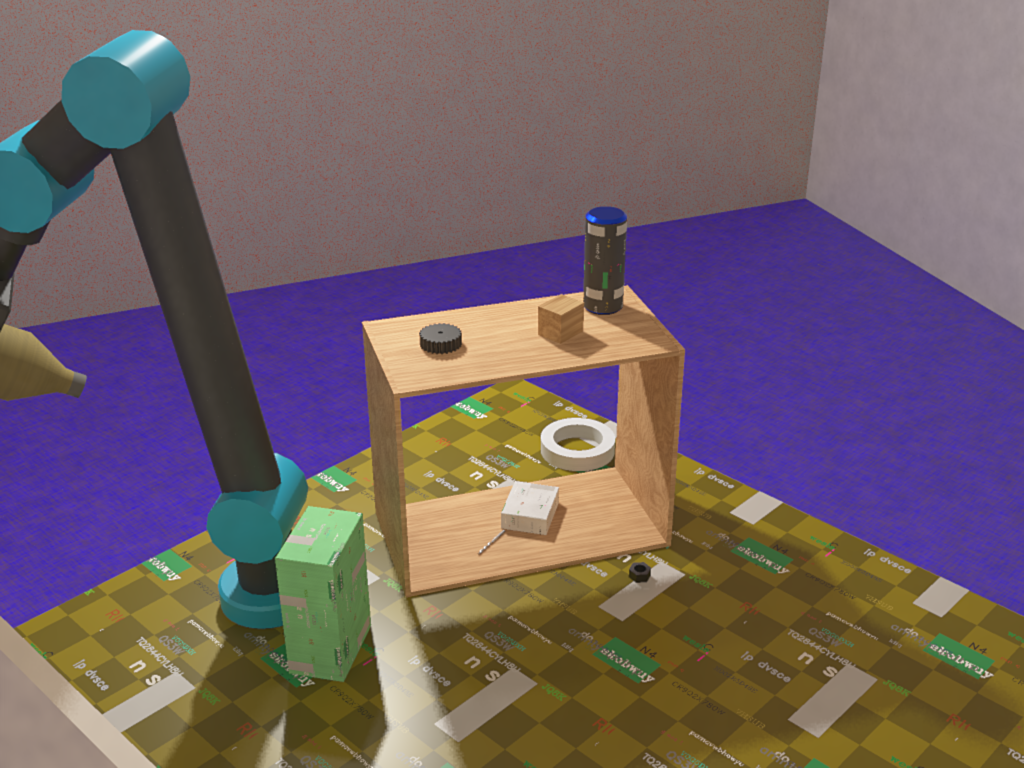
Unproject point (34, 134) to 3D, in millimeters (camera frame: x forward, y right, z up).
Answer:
(1334, -508, 265)

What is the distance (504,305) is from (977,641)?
0.729 metres

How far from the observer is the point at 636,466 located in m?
1.772

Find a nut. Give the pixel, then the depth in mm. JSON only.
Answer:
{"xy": [639, 572], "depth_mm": 1636}

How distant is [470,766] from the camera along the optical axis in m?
1.366

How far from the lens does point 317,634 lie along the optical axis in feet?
4.762

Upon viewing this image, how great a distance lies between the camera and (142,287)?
4042 millimetres

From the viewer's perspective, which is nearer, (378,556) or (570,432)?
(378,556)

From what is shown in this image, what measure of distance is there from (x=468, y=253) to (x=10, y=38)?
5.345 feet

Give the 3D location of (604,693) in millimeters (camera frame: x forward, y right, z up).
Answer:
(1463, 108, -361)

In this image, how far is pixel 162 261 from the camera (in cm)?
135.0

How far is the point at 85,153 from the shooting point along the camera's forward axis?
4.337ft

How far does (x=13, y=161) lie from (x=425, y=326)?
0.514 meters

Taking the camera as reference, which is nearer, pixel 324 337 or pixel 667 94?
pixel 324 337

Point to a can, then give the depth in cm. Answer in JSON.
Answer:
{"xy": [604, 260], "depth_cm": 159.8}

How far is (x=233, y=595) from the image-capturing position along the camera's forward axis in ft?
5.136

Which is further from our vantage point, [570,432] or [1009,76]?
[1009,76]

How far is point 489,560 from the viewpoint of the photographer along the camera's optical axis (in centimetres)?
167.0

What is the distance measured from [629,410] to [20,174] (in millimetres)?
852
